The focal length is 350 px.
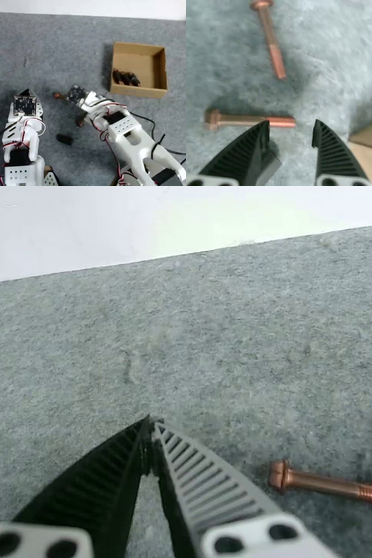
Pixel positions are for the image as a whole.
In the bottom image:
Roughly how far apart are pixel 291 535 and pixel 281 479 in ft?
0.364

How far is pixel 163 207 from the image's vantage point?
1.175 feet

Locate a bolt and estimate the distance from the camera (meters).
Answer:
(342, 487), 0.179 meters

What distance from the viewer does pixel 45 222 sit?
0.358 m

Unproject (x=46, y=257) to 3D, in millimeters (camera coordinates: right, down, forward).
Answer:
(-154, -127, 384)

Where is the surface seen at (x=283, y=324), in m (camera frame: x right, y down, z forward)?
(0.079, -0.039, 0.288)

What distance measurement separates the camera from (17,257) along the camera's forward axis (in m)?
0.381

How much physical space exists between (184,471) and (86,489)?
0.093 ft

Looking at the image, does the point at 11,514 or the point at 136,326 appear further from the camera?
the point at 136,326

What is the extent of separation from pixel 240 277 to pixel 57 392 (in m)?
0.204

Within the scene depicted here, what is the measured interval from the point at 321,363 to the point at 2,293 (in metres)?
0.333

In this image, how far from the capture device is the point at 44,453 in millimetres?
223

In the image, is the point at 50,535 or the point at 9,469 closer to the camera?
the point at 50,535

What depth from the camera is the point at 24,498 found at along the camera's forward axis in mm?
202

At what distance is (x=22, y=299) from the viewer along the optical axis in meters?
0.365

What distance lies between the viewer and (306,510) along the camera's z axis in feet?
0.591

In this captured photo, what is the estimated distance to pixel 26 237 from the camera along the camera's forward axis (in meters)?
0.367

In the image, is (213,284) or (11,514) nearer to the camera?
(11,514)
